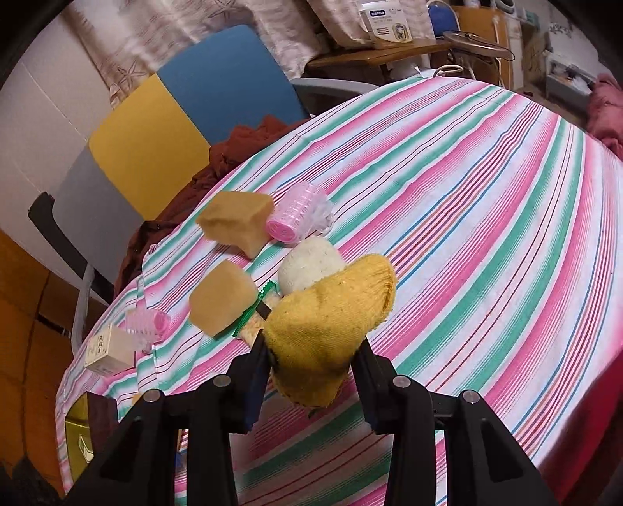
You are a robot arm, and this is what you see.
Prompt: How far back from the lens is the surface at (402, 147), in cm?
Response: 26.6 centimeters

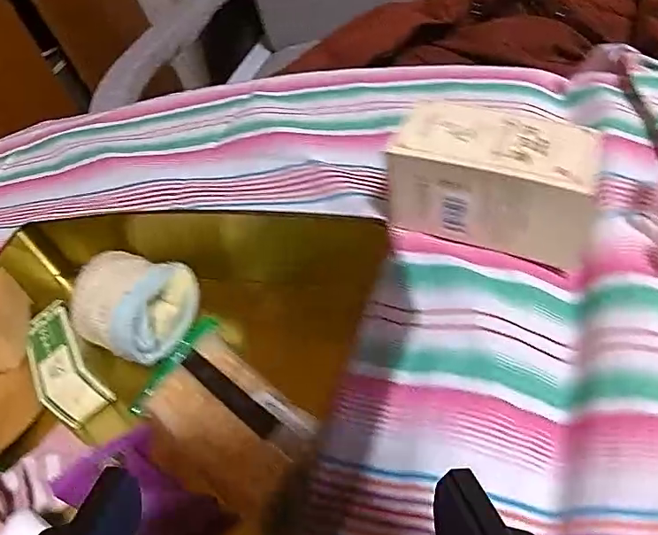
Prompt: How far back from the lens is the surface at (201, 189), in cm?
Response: 36.7 centimeters

